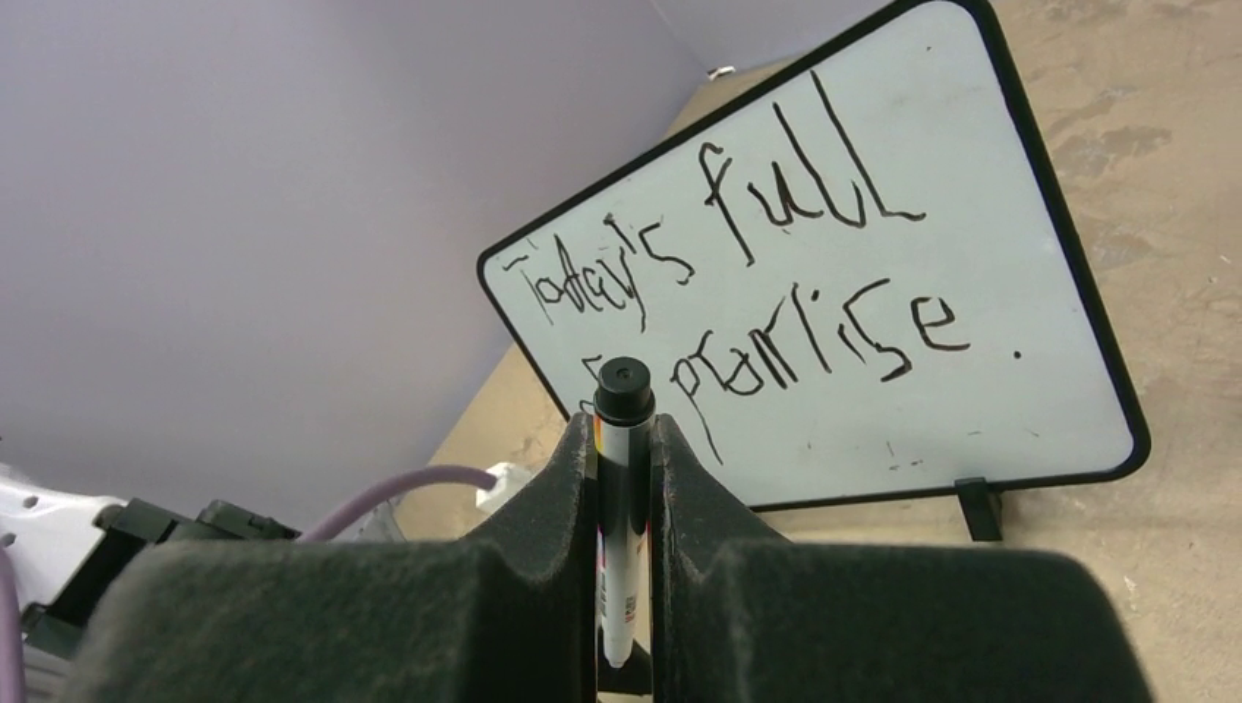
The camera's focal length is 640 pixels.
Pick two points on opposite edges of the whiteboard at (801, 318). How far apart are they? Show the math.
True span ≈ 20.8 cm
Opposite edges: (723, 108), (868, 498)
Span in the image = √((868 − 723)² + (498 − 108)²) = 416 px
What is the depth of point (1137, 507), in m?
0.271
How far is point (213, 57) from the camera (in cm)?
63.3
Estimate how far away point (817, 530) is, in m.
0.371
